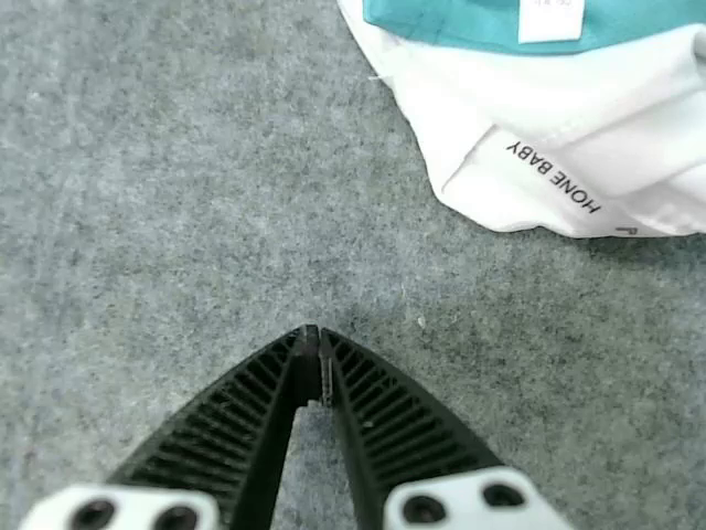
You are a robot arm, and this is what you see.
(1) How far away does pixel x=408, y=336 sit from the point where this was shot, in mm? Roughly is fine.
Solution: 154
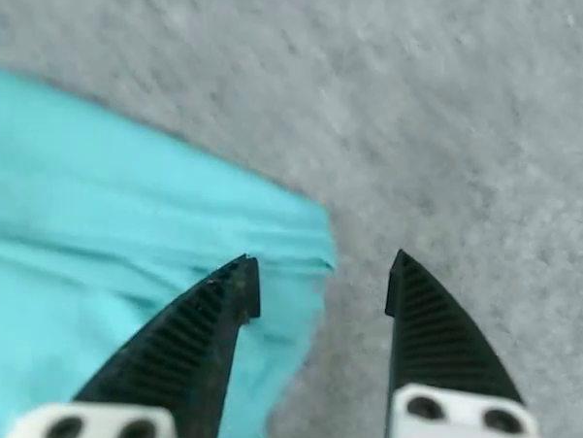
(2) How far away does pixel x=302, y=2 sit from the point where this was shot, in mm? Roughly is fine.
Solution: 146
